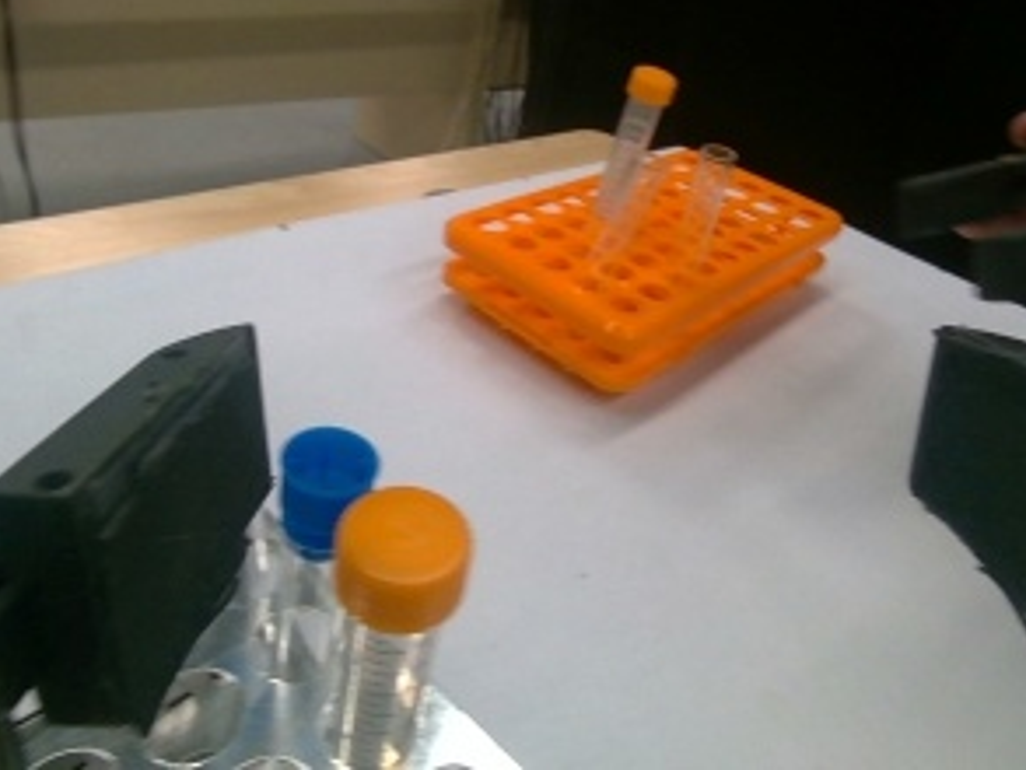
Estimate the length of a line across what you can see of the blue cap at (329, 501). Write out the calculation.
Actual size ≈ 2.2 cm
Opposite edges: (329, 428), (329, 558)
Size in pixels = 558 - 428 = 130 px
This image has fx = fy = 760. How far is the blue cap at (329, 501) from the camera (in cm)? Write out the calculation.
Distance from the camera = focal length * actual size / size in pixels = 760 * 2.2 / 130 = 12.9 cm
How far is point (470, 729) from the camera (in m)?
0.150
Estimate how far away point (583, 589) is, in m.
0.272
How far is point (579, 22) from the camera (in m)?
1.479
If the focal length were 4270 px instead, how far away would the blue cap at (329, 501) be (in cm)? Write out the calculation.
Distance from the camera = focal length * actual size / size in pixels = 4270 * 2.2 / 130 = 72.3 cm
